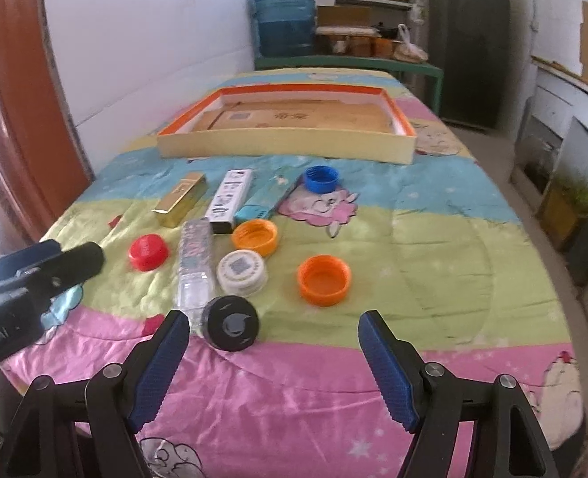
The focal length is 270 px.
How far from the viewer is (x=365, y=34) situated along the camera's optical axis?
0.901m

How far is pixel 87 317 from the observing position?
148 mm

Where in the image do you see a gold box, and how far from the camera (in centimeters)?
[181, 200], 21.8 centimeters

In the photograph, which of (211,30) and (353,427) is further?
(211,30)

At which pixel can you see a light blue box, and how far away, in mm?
(266, 202), 214 mm

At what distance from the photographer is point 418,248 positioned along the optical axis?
185 mm

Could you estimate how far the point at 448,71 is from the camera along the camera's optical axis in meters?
1.508

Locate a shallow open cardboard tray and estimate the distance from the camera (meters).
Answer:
(286,146), 0.277 meters

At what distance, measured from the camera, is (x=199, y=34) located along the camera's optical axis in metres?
0.521

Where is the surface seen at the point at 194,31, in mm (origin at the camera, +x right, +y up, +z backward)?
(-232, 509, -495)

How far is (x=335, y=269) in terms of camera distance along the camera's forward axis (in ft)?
0.546

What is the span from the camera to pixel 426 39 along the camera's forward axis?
1572 millimetres

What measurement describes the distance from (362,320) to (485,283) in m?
0.117

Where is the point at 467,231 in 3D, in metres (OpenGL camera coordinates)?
(0.145, 0.006, -0.196)

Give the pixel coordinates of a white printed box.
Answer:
(231, 195)

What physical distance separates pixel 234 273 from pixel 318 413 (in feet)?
0.304

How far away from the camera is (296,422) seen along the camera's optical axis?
0.351ft

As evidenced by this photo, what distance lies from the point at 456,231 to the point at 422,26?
7.308 ft

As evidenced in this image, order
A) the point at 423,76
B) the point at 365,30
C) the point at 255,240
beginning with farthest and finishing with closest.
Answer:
the point at 423,76 → the point at 365,30 → the point at 255,240

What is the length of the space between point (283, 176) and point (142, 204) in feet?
0.462

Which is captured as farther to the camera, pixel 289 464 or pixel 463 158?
pixel 463 158

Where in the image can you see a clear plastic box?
[195, 261]
